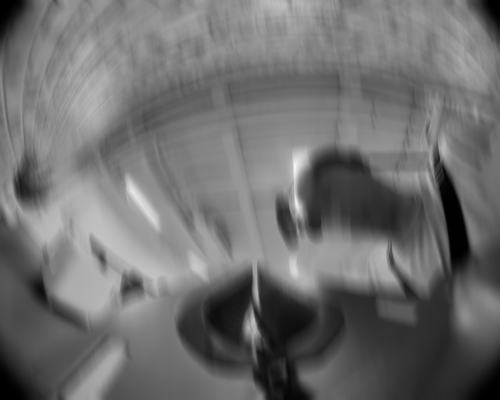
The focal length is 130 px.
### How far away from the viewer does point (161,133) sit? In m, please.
about 1.41 m

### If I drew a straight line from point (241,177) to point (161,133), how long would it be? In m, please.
about 1.24 m

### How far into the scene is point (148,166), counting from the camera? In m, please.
about 1.87 m

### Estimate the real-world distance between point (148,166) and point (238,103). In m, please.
about 1.76 m

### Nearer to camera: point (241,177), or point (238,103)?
point (238,103)

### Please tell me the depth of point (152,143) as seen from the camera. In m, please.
about 1.57 m

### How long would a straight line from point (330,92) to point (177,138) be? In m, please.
about 1.98 m

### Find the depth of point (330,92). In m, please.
about 1.19 m

